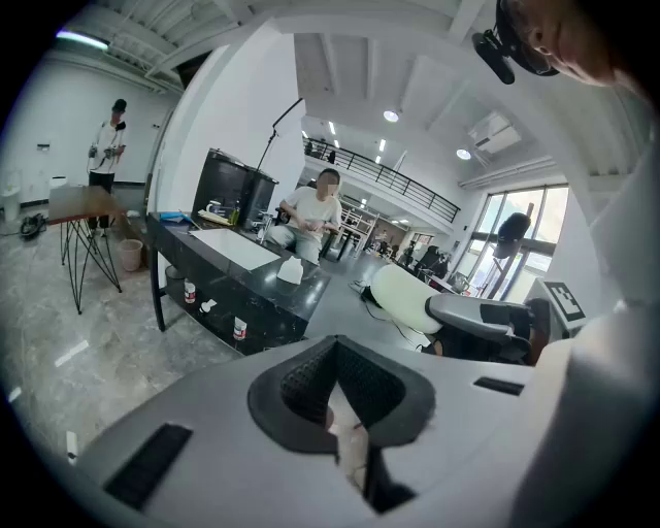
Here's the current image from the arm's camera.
range to pixel (357, 289) = 2.4 m
pixel (378, 144) or pixel (271, 309) nearer camera = Pixel (271, 309)
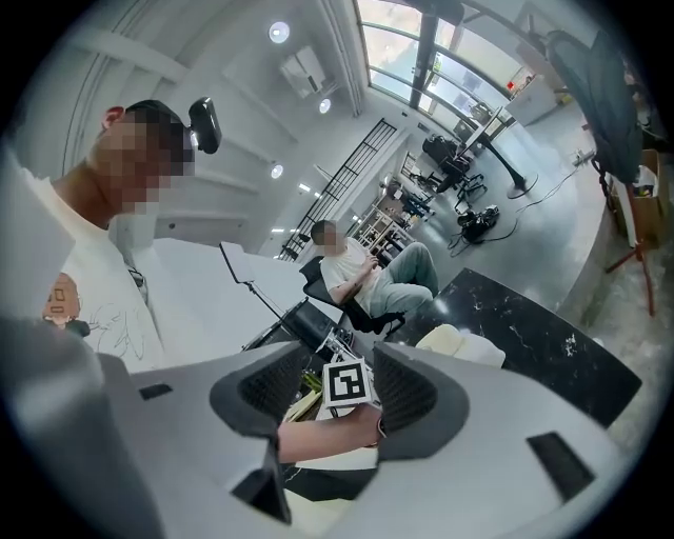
range to pixel (461, 205) = 2.2 m
pixel (376, 170) or pixel (351, 261) nearer camera = Pixel (351, 261)
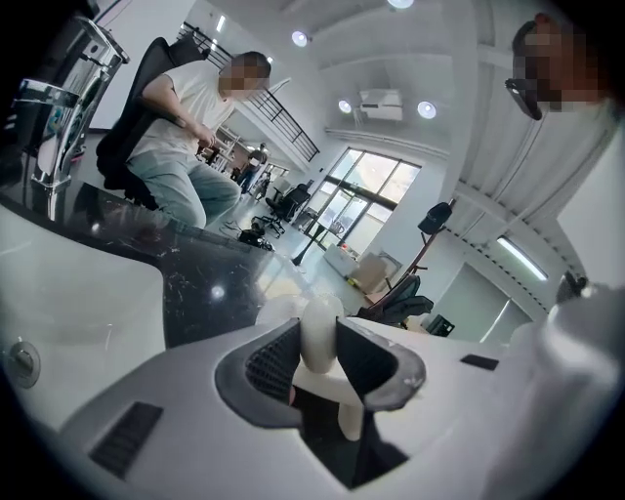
range to pixel (313, 174) = 6.5 m
pixel (307, 178) or pixel (354, 185) nearer camera = Pixel (354, 185)
